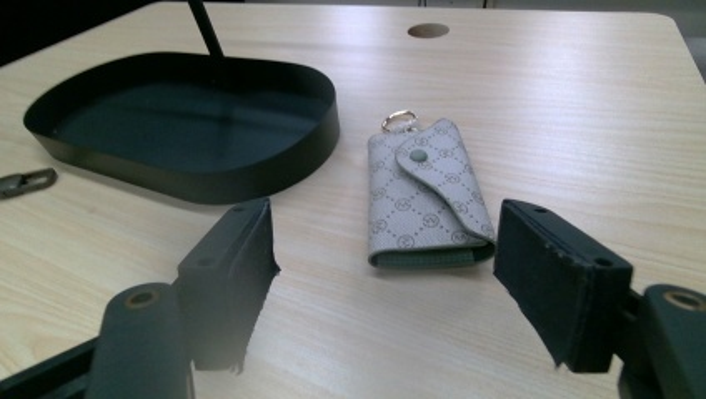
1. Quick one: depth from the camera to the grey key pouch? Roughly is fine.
20 centimetres
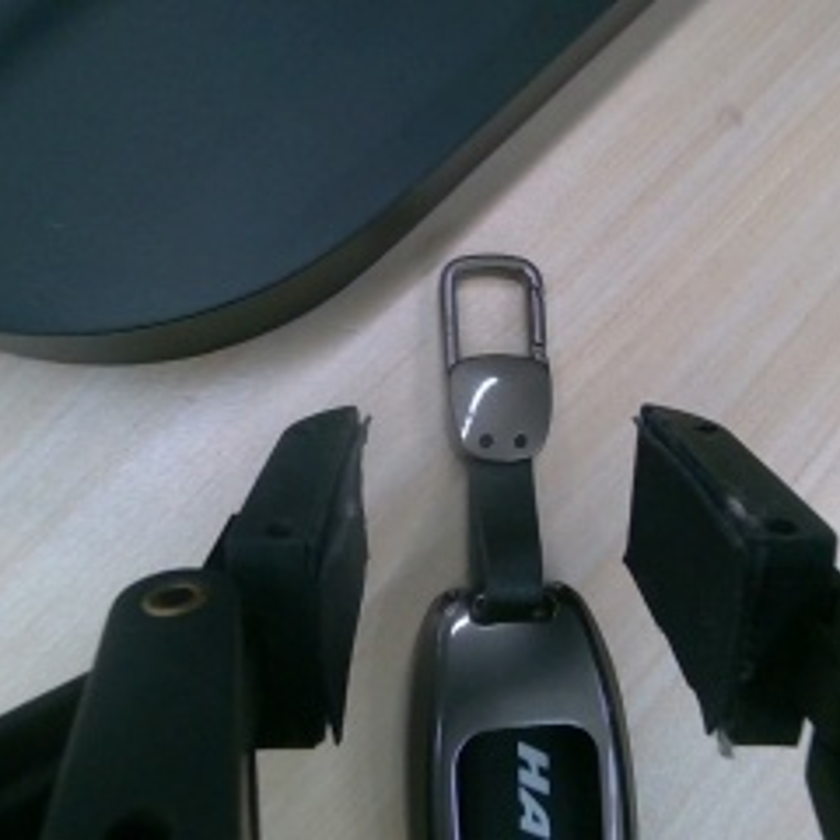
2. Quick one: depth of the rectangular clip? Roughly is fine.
16 centimetres
